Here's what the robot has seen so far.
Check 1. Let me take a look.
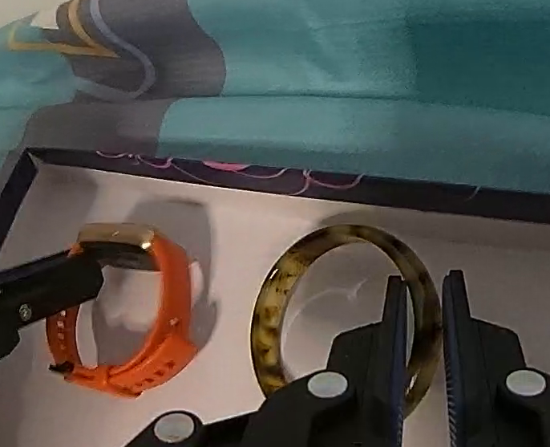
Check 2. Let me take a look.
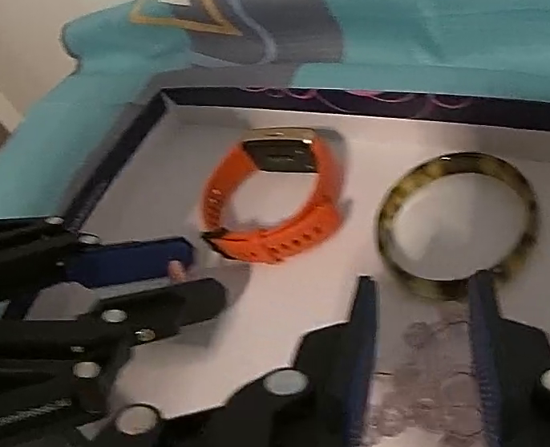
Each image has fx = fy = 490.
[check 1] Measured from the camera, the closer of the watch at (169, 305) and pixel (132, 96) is the watch at (169, 305).
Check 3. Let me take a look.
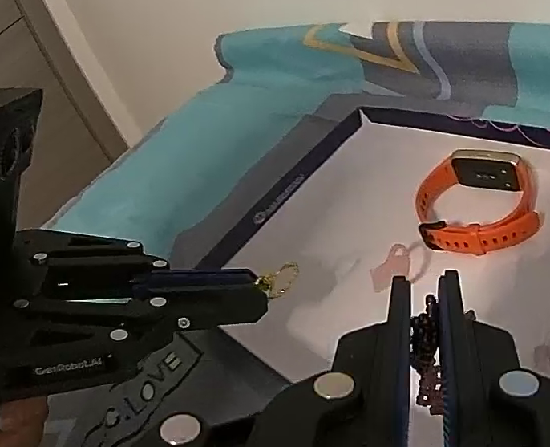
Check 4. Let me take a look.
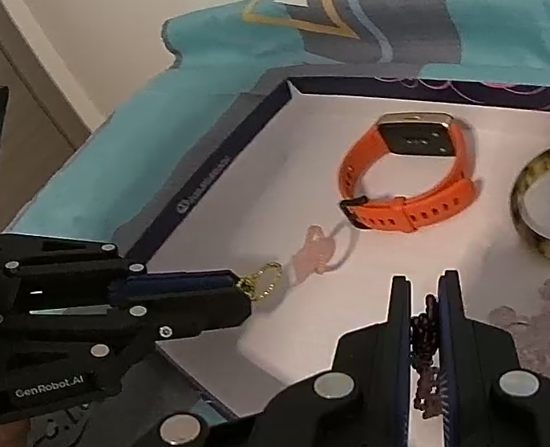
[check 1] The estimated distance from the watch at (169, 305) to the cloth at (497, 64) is 15.0 centimetres.
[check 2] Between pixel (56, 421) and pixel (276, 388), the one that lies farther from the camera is pixel (56, 421).
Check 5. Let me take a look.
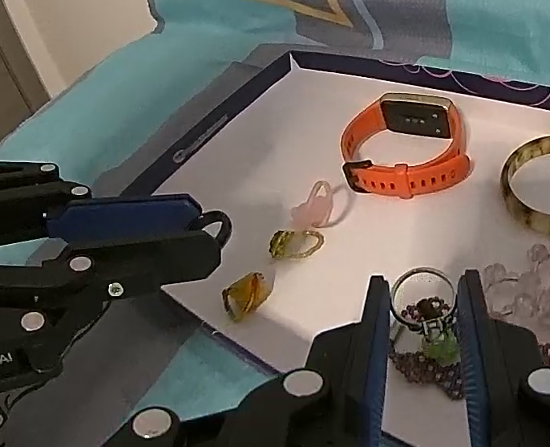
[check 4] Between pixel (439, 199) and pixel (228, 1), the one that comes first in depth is pixel (439, 199).
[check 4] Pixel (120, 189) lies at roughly 42.2 centimetres from the camera.
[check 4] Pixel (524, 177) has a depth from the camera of 19.1 centimetres.
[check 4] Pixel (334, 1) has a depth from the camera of 36.4 centimetres.
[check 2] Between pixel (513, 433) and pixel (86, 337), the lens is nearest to pixel (513, 433).
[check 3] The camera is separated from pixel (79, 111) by 142.4 centimetres.
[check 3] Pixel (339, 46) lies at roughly 45.6 centimetres from the camera.
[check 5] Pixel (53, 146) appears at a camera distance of 44.1 centimetres.
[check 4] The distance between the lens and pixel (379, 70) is 31.6 centimetres.
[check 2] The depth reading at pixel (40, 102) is 54.0 centimetres.
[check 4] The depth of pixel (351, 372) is 8.6 centimetres.
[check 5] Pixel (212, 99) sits 38.2 centimetres from the camera.
